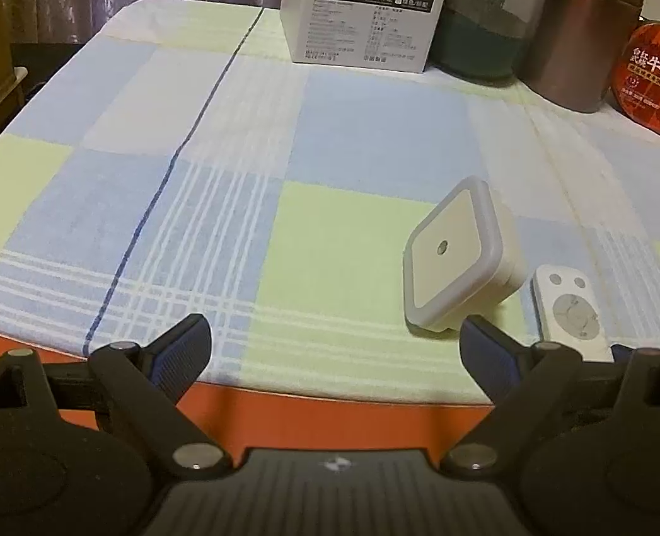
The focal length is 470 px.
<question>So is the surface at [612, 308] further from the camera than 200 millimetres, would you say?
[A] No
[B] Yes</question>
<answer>B</answer>
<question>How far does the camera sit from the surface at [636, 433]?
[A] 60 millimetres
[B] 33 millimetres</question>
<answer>A</answer>
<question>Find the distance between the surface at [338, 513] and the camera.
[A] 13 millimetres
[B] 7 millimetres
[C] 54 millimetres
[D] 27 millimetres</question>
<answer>C</answer>
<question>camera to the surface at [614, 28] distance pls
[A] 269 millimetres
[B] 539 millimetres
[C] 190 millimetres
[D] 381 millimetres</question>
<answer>D</answer>
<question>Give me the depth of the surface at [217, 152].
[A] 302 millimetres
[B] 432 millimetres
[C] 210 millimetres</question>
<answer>A</answer>
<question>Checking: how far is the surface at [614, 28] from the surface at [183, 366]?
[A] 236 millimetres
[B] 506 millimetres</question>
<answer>B</answer>
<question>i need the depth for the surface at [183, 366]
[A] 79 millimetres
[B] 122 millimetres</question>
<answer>B</answer>
